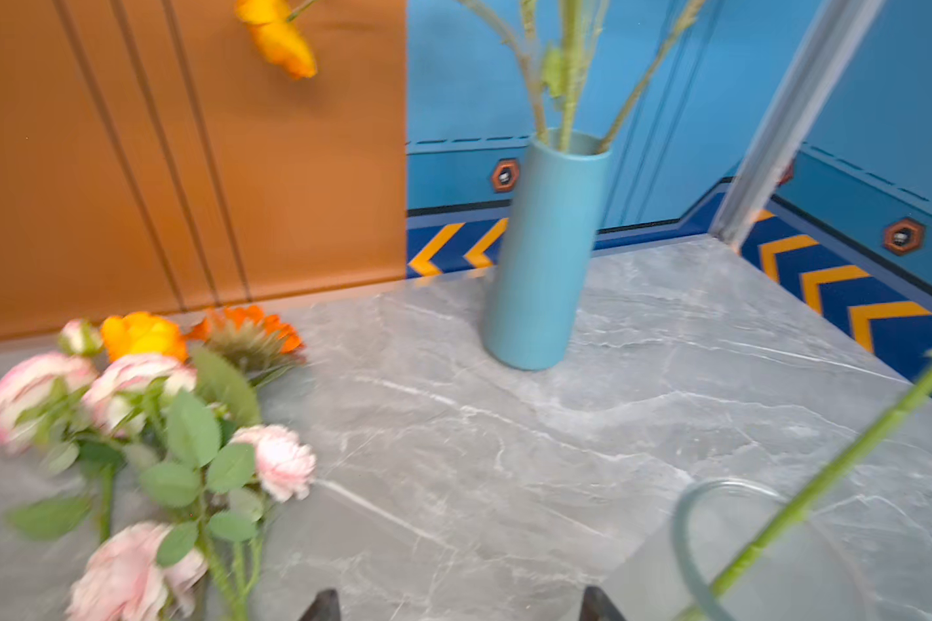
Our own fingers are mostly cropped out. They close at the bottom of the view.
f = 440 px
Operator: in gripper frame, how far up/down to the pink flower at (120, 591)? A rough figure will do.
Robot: Down by 15 centimeters.
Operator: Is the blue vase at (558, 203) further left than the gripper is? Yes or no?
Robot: No.
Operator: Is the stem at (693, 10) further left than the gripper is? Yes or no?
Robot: No.
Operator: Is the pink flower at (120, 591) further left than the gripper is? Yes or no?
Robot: Yes.
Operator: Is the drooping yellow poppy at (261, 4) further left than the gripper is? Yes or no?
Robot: Yes.
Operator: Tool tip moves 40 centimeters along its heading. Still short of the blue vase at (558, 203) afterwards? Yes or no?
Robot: No.
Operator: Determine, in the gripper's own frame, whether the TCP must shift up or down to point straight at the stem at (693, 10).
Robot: Up.
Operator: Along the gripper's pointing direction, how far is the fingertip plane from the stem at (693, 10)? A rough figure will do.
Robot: 35 centimeters.
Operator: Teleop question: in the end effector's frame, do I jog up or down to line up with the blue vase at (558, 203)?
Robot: Up.
